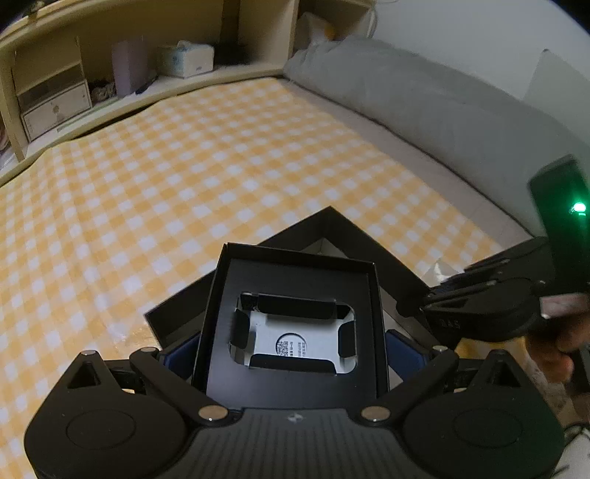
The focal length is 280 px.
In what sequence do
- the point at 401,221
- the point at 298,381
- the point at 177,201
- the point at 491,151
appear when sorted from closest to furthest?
1. the point at 298,381
2. the point at 177,201
3. the point at 401,221
4. the point at 491,151

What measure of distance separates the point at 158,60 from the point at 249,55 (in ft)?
0.921

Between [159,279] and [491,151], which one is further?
[491,151]

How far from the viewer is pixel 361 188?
1.267 ft

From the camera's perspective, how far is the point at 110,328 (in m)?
0.224

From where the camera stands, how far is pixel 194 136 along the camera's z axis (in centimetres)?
39.8

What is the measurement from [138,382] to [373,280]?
0.133 meters

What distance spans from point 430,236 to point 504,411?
343mm

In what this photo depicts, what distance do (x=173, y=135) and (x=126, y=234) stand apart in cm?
21.6

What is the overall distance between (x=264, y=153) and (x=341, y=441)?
413 millimetres

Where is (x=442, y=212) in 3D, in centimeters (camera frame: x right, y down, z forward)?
(23.9, -9.2, 39.1)

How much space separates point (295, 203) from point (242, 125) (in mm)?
217

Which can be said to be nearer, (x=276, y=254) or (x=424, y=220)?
(x=276, y=254)

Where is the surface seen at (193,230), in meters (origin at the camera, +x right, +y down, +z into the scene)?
(-0.117, -0.046, 0.304)

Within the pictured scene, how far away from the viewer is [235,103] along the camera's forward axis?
0.478 m

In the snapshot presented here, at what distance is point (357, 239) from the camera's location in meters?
0.244

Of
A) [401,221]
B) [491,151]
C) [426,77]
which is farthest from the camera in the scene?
[426,77]

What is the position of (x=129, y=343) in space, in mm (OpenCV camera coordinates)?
(-156, 70, 222)

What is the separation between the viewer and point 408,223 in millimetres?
360

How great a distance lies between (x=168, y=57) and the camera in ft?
1.593

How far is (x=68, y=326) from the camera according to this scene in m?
0.212

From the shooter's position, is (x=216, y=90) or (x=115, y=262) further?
(x=216, y=90)

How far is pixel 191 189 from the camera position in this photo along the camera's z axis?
0.338 meters
